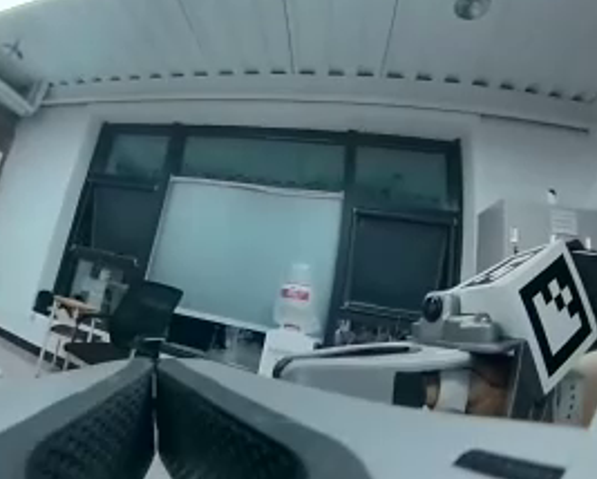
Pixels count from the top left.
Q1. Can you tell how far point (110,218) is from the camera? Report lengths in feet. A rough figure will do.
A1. 10

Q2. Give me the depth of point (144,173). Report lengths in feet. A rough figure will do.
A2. 10

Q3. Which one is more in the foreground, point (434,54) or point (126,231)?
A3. point (434,54)

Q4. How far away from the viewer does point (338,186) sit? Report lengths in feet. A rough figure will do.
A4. 10

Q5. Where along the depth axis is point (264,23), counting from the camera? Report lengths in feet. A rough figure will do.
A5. 7

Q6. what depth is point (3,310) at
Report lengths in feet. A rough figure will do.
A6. 8

